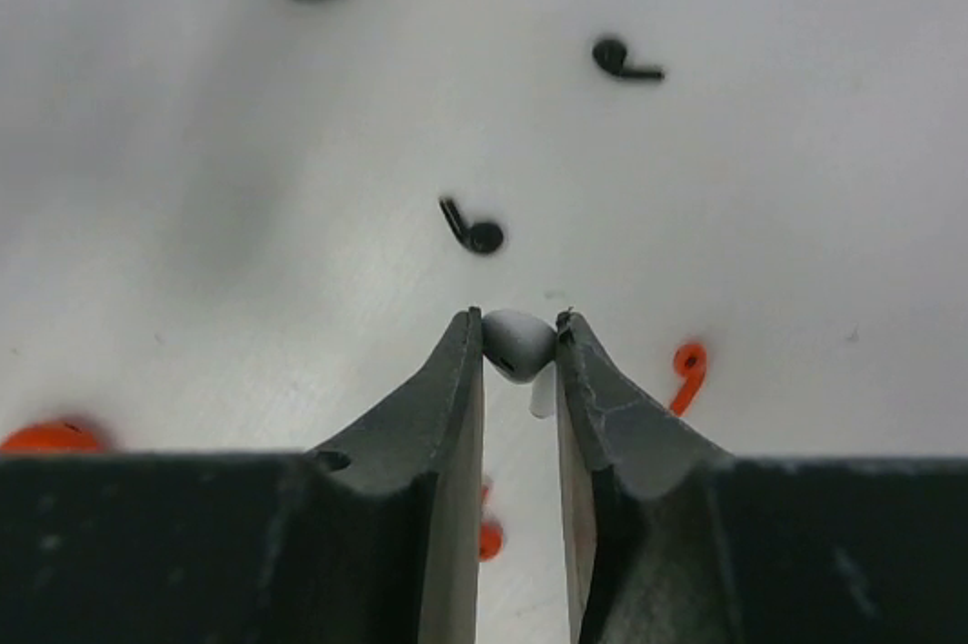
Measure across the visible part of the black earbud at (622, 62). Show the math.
Real size ≈ 2.6 cm
Endpoints: (597, 44), (647, 80)
Size in the image = √((647 − 597)² + (80 − 44)²) = 62 px
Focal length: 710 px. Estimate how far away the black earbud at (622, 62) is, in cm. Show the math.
Distance = focal length × real size ÷ size in the image = 710 × 2.6 ÷ 62 = 29.8 cm
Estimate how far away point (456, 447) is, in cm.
8.2
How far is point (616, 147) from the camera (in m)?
0.304
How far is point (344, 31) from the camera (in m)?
0.314
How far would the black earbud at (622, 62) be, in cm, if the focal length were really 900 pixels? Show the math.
Distance = focal length × real size ÷ size in the image = 900 × 2.6 ÷ 62 = 37.7 cm
